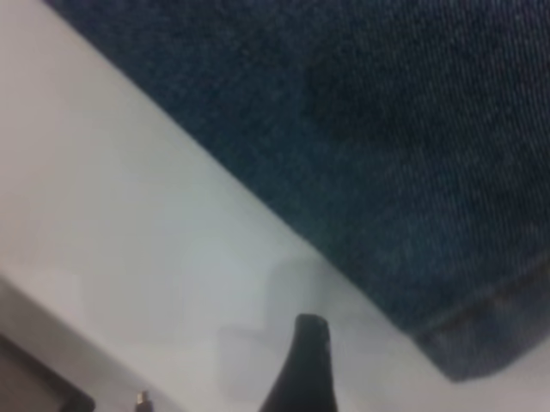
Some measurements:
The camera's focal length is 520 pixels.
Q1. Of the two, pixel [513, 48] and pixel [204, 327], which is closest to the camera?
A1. pixel [513, 48]

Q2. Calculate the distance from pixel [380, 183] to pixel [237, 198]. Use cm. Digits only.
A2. 3.6

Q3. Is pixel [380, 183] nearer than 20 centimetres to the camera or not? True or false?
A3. True.

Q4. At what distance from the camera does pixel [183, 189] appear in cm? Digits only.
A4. 13.5

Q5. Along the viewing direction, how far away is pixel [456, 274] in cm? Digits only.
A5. 12.8

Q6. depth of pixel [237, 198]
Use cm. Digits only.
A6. 13.3

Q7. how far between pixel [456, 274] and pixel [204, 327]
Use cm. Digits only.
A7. 6.7

